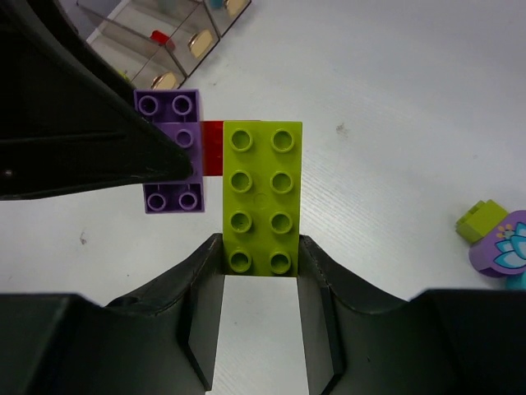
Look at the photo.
1. Let me check the distance from the red brick @ (213, 148) to the purple brick @ (171, 111). In centimeters, please. Roughly is fine. Return JSON.
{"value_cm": 3}
2. Compute the real length of the small lime brick @ (481, 220). In centimeters, please. Roughly is fine. Return JSON.
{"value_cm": 4}
3. Checking: how far is the red brick @ (213, 148) from my camera right now in centimeters? Roughly is fine. Return JSON.
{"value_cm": 17}
